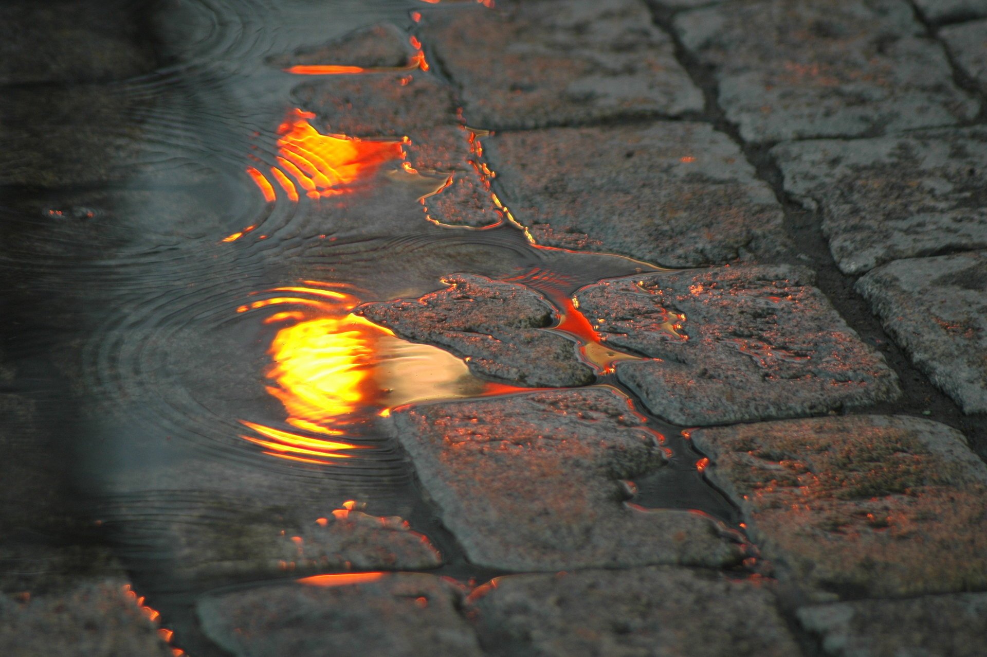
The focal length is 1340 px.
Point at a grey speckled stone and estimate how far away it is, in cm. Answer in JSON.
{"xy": [551, 483], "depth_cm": 60.4}
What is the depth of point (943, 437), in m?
0.640
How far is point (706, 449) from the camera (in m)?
0.632
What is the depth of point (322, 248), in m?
0.777
